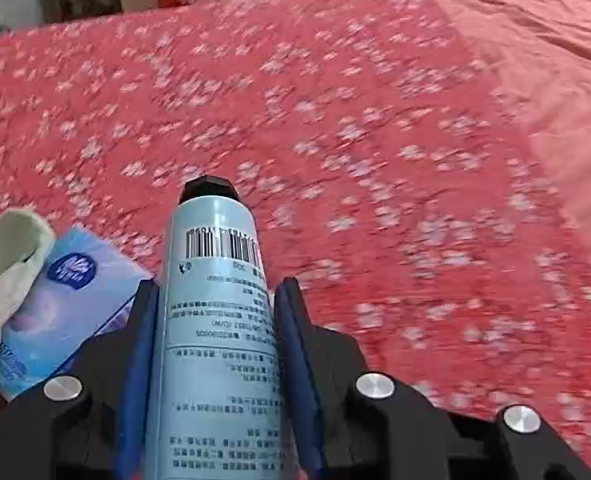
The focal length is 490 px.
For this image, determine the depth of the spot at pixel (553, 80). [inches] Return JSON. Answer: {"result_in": 28.8}
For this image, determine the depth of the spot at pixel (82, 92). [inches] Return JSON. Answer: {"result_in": 11.5}
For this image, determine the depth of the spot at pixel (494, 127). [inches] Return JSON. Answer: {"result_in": 10.2}
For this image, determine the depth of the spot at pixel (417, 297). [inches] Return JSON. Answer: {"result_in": 7.5}
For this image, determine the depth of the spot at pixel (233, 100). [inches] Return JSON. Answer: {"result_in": 10.9}
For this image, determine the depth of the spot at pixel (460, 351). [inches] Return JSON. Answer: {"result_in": 6.9}
